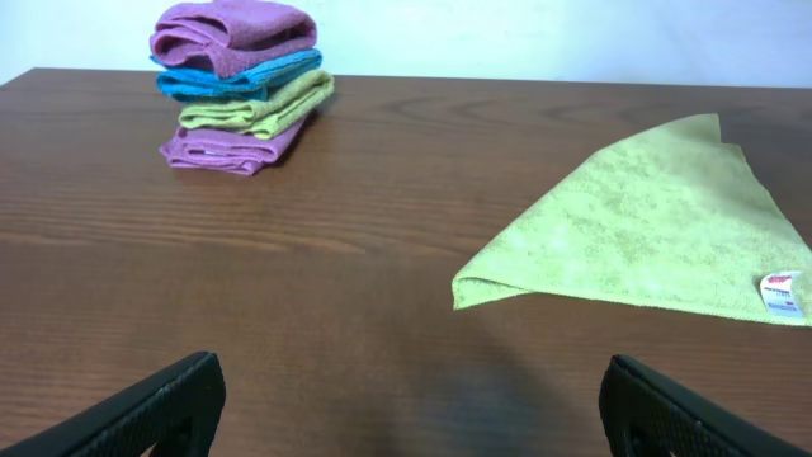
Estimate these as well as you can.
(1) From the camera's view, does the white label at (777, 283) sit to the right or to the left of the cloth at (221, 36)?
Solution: right
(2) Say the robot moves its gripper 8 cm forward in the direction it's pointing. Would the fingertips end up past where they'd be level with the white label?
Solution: no
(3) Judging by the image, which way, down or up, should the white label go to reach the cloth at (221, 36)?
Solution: up
